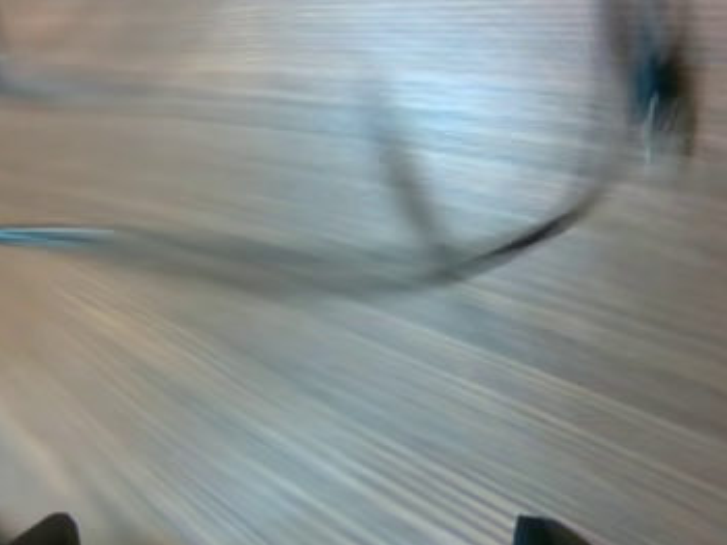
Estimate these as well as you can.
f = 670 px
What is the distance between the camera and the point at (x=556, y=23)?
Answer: The depth is 22.5 centimeters.
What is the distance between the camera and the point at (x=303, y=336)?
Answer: The depth is 29.0 centimeters.
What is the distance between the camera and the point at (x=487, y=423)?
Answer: The depth is 23.6 centimeters.
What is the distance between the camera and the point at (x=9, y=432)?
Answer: The depth is 46.9 centimeters.
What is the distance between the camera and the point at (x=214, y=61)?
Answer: The depth is 32.8 centimeters.
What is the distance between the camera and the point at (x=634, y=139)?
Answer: The depth is 20.9 centimeters.
